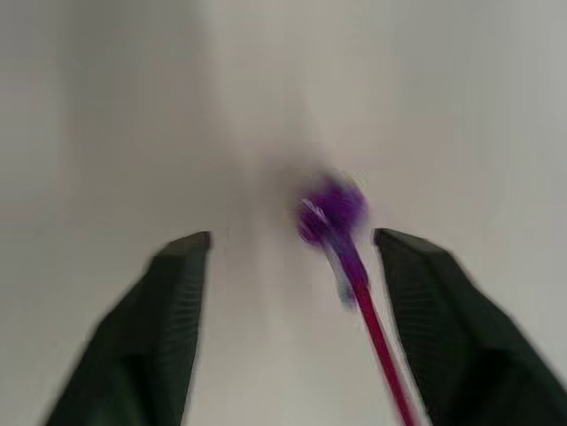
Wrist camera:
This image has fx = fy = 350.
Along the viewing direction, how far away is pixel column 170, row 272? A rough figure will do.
7 centimeters
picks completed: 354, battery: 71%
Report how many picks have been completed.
354 picks
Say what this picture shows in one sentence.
It shows a blurry, lollipop-like object with a purple head and a reddish stick on a pale surface, between two dark gripper fingers.
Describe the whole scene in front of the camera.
A blurry object with a rounded purple end and a thin reddish-pink stick lies on a plain, pale surface. Two dark gripper fingers reach in from the bottom of the view, one on each side of the object. Soft shadows fall across the surface.
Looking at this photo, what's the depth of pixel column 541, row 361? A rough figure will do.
6 centimeters
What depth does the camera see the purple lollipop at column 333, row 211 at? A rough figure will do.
11 centimeters
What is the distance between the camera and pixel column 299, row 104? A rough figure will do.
13 centimeters
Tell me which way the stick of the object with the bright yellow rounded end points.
The rounded end is purple, not yellow, and its stick points toward the bottom right of the picture.
